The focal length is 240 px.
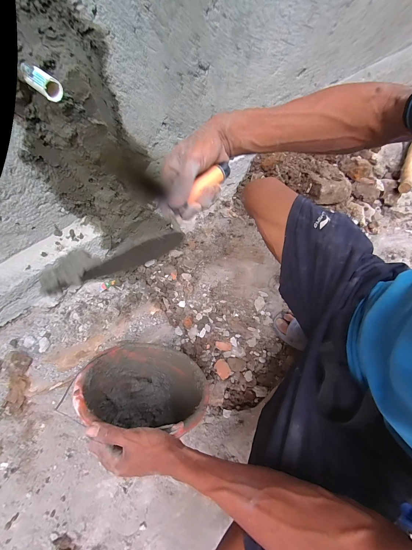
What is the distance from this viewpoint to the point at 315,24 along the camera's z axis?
0.66 m

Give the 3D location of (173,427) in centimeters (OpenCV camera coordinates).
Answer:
(-5.3, 24.5, 39.5)

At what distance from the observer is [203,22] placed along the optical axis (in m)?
0.47

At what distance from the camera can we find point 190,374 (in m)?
0.56

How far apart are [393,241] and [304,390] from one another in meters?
0.75

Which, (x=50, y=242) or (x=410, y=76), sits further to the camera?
(x=410, y=76)

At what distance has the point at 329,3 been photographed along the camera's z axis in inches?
25.30

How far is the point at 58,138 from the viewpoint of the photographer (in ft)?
1.42

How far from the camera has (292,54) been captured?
683 millimetres

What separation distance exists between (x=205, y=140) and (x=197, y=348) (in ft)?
1.70

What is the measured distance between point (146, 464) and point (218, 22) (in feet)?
2.61

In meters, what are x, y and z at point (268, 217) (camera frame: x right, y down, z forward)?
(0.141, -0.130, 0.548)

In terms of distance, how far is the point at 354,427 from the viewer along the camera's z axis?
0.35 metres

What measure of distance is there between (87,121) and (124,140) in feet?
0.41

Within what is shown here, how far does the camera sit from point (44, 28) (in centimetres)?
33.7

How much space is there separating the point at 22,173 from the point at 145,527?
2.443 ft

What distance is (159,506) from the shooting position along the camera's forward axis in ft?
1.73

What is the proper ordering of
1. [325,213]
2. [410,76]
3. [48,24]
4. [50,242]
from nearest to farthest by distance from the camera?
[48,24] → [325,213] → [50,242] → [410,76]

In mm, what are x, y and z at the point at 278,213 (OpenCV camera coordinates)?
(161, -137, 541)

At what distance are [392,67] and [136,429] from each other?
5.258 ft

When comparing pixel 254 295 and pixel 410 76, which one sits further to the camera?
pixel 410 76

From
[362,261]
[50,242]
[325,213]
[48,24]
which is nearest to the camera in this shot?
[48,24]

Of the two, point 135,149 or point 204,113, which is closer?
point 135,149
